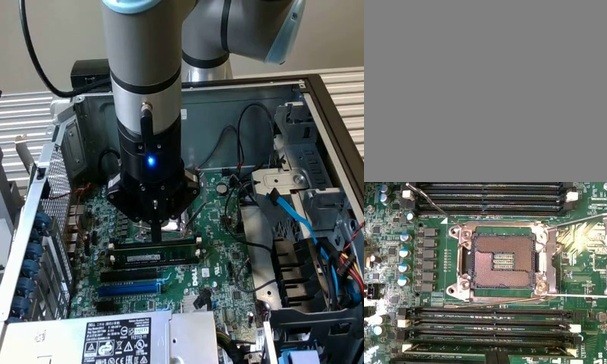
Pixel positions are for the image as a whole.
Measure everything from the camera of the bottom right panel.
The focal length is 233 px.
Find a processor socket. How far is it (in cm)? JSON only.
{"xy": [504, 258], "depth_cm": 21.8}
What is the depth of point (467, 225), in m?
0.222
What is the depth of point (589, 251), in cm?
21.7
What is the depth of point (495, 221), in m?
0.222
